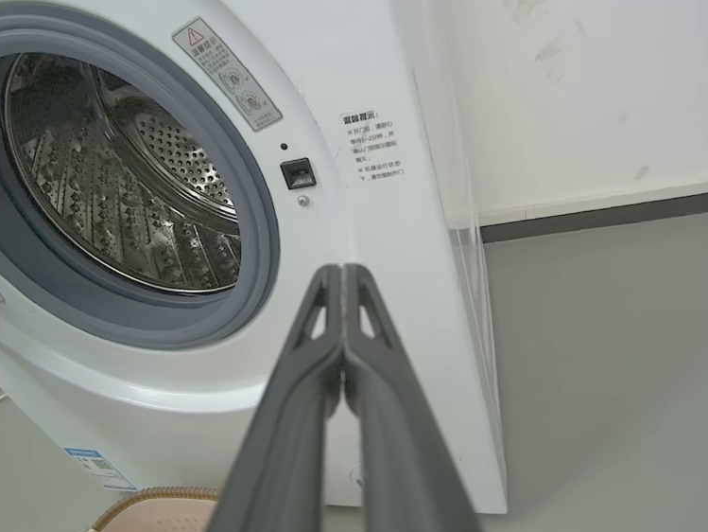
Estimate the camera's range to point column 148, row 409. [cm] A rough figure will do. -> 55 cm
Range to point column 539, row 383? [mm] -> 712 mm
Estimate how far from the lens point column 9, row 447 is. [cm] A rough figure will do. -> 94 cm
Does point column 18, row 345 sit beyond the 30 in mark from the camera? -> no
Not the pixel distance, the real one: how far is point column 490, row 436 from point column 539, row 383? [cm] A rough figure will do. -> 28 cm
